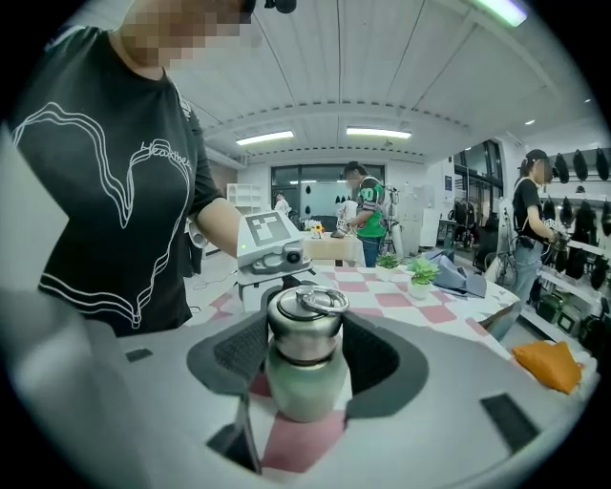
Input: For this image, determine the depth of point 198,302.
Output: About 155.0 cm
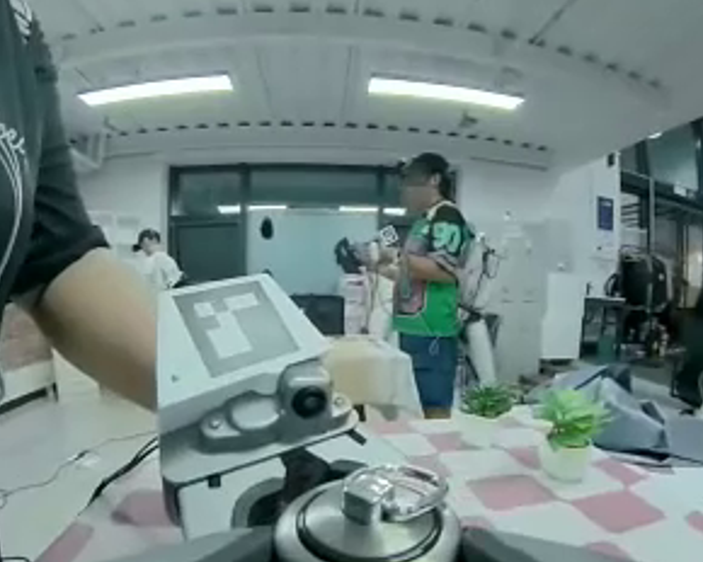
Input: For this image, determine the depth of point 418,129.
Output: About 408.6 cm
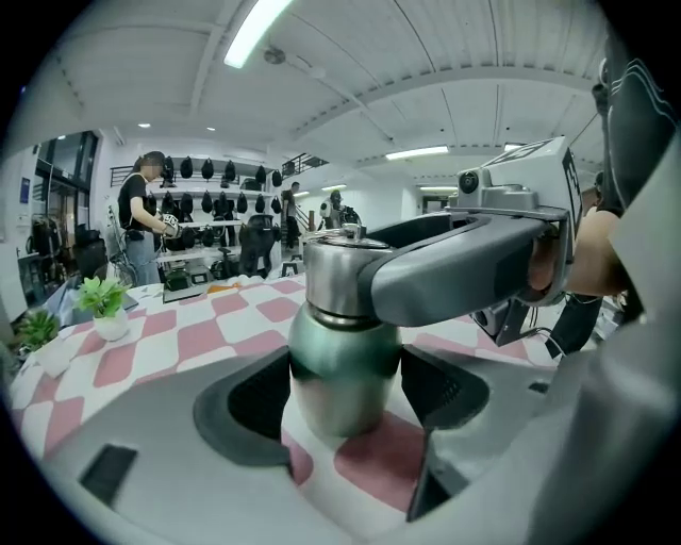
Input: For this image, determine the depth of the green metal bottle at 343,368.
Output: About 8.0 cm
